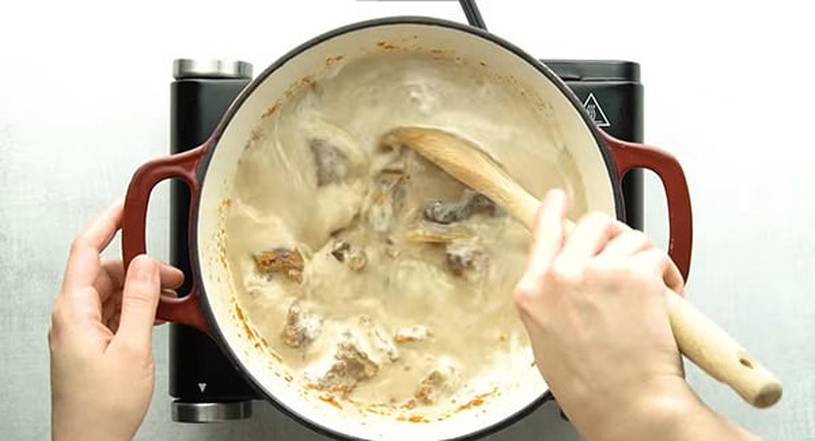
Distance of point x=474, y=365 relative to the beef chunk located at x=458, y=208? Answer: 11.5 cm
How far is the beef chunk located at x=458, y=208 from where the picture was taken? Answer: 113.1 cm
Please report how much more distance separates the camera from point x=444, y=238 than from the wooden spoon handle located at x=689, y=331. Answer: 27.4 cm
